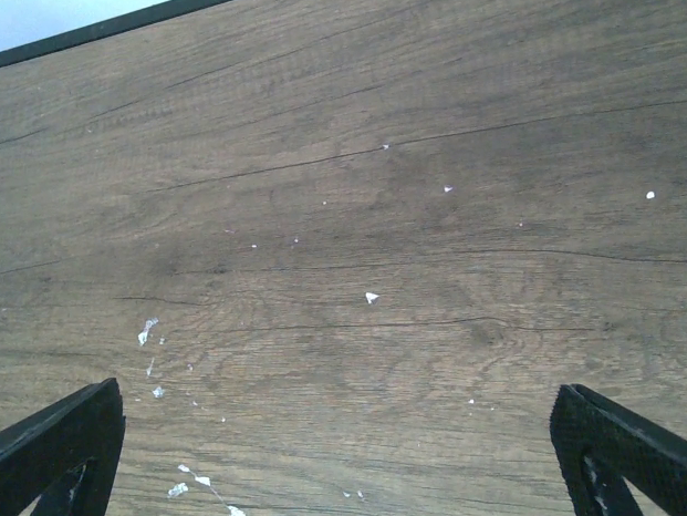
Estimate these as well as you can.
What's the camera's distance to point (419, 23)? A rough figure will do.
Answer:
32cm from the camera.
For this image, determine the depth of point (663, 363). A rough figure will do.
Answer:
About 23cm.
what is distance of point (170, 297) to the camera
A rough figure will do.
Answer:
It's roughly 32cm from the lens.
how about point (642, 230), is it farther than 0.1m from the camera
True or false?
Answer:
True
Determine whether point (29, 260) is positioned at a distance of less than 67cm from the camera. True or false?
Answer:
True
